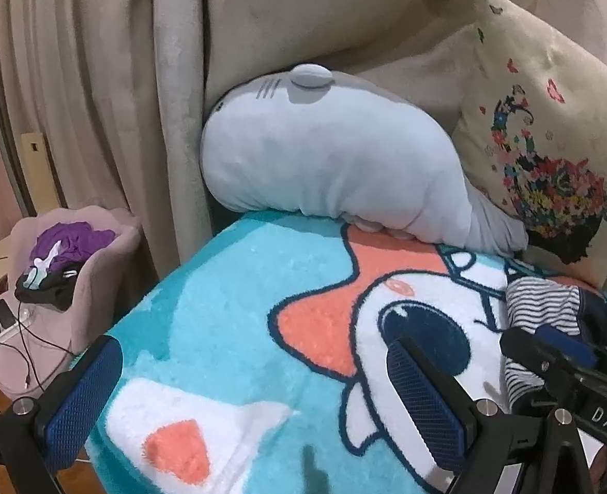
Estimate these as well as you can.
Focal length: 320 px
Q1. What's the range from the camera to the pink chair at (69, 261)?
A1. 645 millimeters.

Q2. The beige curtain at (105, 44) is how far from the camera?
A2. 445 millimeters.

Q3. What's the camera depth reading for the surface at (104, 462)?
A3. 172 millimeters.

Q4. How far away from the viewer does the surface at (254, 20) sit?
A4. 331 millimeters.

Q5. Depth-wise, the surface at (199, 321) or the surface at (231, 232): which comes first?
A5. The surface at (199, 321).

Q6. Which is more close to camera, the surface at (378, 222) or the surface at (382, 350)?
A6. The surface at (382, 350).

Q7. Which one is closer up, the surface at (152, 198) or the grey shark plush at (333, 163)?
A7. The grey shark plush at (333, 163).

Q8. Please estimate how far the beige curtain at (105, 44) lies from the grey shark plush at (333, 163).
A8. 527 millimeters.

